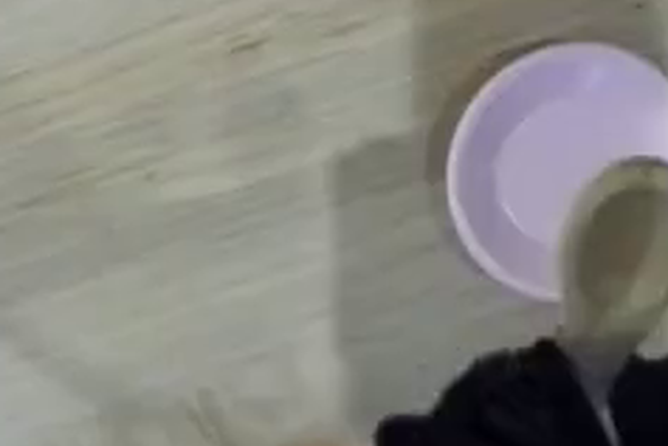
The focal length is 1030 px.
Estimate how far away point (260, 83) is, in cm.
31.6
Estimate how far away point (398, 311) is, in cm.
33.7
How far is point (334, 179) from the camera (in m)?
0.325
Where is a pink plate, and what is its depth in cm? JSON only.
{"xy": [582, 108], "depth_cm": 31.6}
